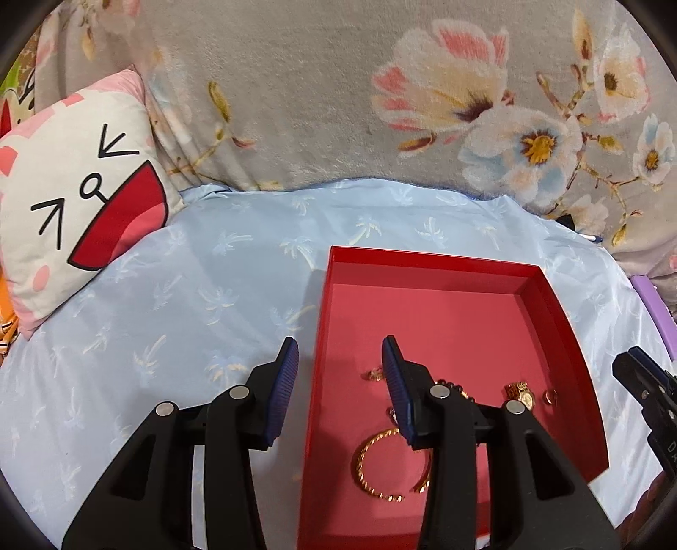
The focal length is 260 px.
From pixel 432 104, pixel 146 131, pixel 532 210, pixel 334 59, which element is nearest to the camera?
pixel 334 59

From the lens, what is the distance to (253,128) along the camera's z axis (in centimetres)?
32.5

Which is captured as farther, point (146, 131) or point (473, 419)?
point (146, 131)

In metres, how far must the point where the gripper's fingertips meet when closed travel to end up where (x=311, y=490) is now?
0.114

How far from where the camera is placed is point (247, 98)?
0.935 ft

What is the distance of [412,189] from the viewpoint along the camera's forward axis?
379mm

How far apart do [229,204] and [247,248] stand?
0.116m

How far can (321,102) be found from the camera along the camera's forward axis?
29.1cm

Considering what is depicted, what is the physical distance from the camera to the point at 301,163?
1.223 ft

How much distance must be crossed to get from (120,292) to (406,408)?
1.122ft

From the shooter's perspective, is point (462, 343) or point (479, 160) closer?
point (462, 343)

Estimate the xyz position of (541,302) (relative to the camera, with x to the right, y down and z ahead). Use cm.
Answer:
(22.7, 3.1, 22.6)

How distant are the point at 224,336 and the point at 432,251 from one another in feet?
0.801

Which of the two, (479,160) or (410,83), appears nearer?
(410,83)

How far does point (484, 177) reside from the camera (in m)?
0.348

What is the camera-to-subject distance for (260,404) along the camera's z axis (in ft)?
0.245

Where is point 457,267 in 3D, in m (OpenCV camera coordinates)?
(0.121, -0.007, 0.247)

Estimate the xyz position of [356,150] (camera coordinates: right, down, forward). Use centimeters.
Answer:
(2.6, -18.2, 35.0)

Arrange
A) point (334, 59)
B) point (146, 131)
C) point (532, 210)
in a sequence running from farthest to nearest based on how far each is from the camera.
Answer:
point (532, 210), point (146, 131), point (334, 59)

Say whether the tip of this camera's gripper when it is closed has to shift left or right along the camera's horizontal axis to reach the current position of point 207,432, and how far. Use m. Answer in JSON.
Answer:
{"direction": "left", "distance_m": 0.037}

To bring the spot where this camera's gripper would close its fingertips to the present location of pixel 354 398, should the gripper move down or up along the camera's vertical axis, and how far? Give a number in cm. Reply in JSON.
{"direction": "down", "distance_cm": 6.1}

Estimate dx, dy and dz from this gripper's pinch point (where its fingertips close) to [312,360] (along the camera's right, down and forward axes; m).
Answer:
(-0.022, 0.037, 0.079)

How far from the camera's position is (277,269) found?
0.274 metres

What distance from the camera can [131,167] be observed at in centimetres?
25.9

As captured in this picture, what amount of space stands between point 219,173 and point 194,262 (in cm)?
20.3

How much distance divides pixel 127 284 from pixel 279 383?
0.299 metres

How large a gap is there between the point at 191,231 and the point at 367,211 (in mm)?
238
